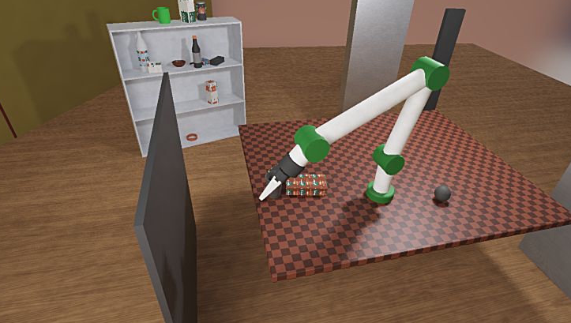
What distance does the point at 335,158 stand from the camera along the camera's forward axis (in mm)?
1511

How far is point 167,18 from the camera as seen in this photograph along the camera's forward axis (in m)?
2.346

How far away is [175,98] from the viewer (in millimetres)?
2781

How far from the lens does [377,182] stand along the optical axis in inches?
49.03

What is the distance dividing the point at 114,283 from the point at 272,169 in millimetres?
1089

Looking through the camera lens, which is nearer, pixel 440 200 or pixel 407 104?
pixel 407 104

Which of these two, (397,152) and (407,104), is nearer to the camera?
(407,104)

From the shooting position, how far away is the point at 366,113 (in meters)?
0.998

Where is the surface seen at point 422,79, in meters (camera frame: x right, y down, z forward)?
(0.428, -0.256, 1.013)

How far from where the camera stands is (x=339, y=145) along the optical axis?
5.254 feet

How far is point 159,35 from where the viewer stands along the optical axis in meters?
2.477

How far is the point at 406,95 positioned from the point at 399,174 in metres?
0.496

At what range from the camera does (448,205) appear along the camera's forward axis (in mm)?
1262

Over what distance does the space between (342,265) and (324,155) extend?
0.351 metres

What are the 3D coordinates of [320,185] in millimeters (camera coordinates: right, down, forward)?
(136, 93, 1290)

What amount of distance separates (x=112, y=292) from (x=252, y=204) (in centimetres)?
93.0

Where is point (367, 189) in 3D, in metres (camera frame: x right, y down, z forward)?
(0.322, 0.112, 1.285)

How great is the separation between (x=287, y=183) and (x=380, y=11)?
1.518 metres

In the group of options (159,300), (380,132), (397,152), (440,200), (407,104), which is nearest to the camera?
(159,300)

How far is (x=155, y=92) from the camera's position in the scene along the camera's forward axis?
268.3 cm

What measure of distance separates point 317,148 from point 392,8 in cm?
166.1

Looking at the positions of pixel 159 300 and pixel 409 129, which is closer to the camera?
pixel 159 300

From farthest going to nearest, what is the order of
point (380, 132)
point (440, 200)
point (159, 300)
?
1. point (380, 132)
2. point (440, 200)
3. point (159, 300)
